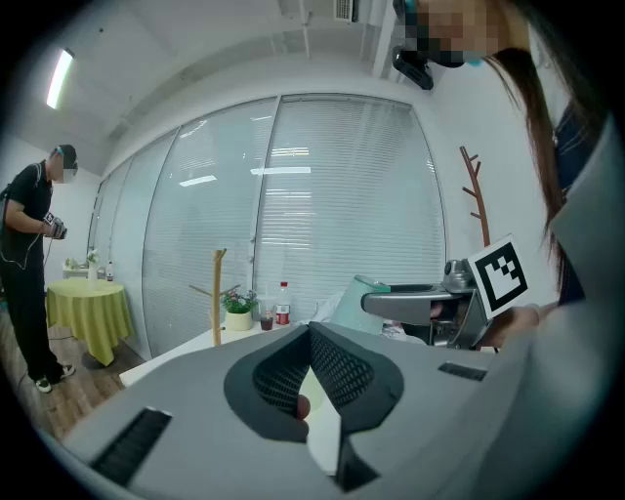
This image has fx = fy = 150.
Checking: how far is the spot at x=196, y=321 from my camera right now? [millimetres] Format: JSON
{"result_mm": 768}

Quick one: depth of the spot at x=248, y=281? [millimetres] Format: JSON
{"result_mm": 728}

Distance between the spot at x=196, y=321 and the spot at x=400, y=154 please
[millimetres] Format: JSON
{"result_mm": 1663}

How far is the spot at x=270, y=258 to the spot at x=232, y=174? [millimetres] Format: JSON
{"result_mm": 575}

Distance, the spot at x=248, y=281 to the spot at x=191, y=171? [millimetres] Format: JSON
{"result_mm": 921}

Tell me if the spot at x=232, y=174 is beyond 2000 mm from the camera. Format: JSON
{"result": false}

Is the spot at x=270, y=258 at less than 1000 mm from the camera? Format: JSON
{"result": true}

